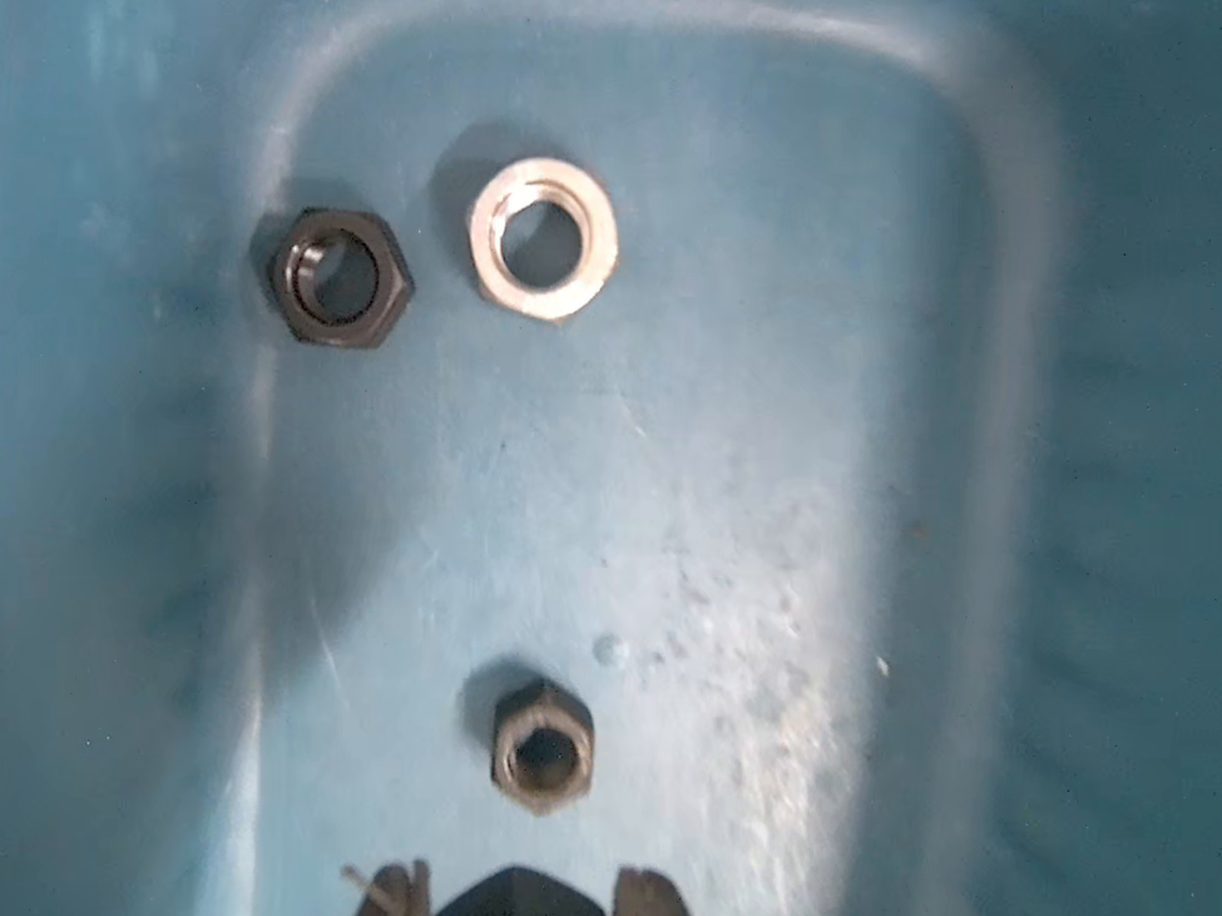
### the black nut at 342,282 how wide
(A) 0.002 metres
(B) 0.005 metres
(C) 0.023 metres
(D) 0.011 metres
C

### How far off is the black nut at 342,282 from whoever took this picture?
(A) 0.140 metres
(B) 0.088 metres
A

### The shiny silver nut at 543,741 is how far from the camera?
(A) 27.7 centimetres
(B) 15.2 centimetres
B

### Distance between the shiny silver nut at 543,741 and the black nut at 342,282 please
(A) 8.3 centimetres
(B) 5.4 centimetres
A

